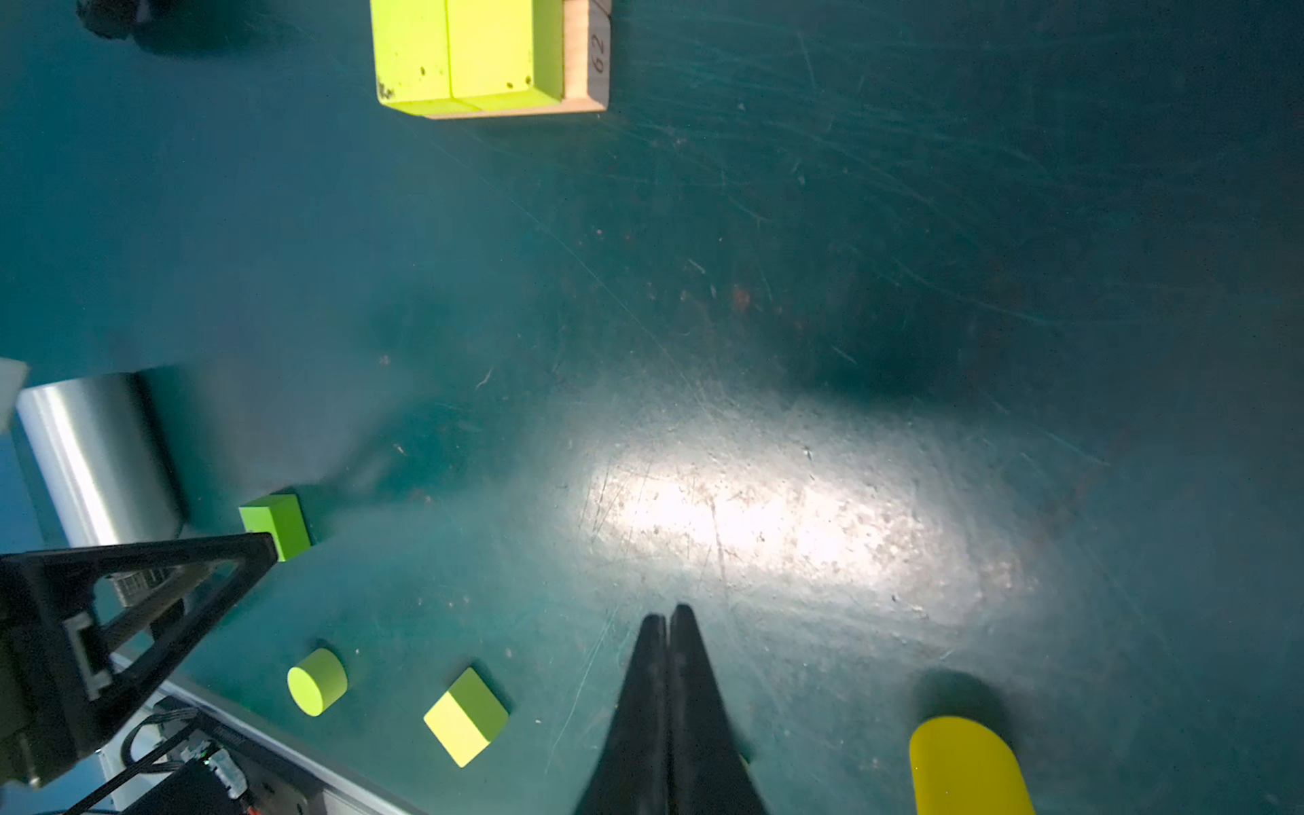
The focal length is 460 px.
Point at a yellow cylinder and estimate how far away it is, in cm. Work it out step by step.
Position in the image: (319, 683)
Opposite edges: (302, 660), (333, 702)
Size in pixels = √((333 - 302)² + (702 - 660)²) = 52 px
Physical size ≈ 2.9 cm
Depth = focal length · physical size / size in pixels = 460 · 2.9 / 52 = 25.7 cm
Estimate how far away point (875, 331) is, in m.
0.132
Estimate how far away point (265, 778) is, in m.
0.321
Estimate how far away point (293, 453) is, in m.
0.252
